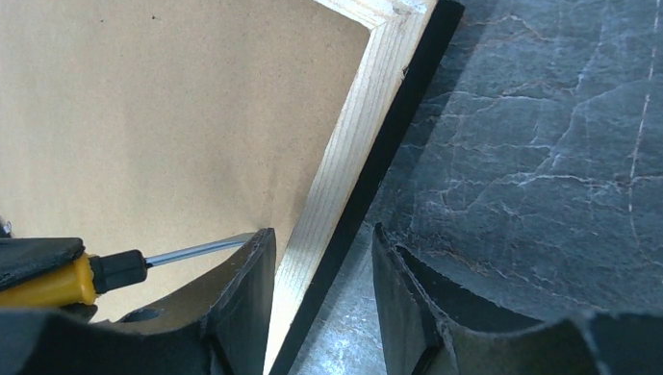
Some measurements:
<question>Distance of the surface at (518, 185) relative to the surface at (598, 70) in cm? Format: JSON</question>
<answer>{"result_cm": 3.6}</answer>
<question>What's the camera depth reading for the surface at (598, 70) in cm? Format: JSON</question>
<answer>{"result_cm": 10.5}</answer>
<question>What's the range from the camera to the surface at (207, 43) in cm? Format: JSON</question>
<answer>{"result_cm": 17.1}</answer>
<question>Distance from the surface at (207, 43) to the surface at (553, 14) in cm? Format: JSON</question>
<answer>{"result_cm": 12.7}</answer>
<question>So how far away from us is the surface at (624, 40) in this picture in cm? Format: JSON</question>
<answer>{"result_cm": 10.1}</answer>
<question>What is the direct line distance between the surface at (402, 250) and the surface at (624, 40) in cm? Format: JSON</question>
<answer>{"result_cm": 7.6}</answer>
